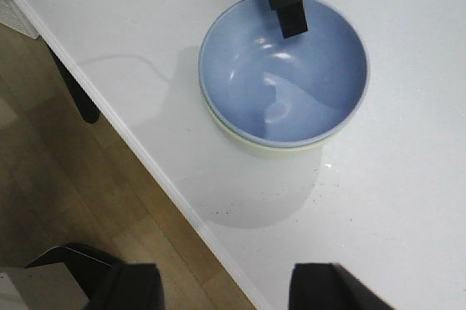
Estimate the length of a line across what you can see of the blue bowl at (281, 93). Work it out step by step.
Physical span ~ 13.5 cm
Edge pixels: (199, 69), (367, 75)
Span in the image = sqrt((367 - 199)**2 + (75 - 69)**2) = 168 px
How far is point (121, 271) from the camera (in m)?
0.103
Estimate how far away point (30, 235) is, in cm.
116.3
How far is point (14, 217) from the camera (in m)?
1.180
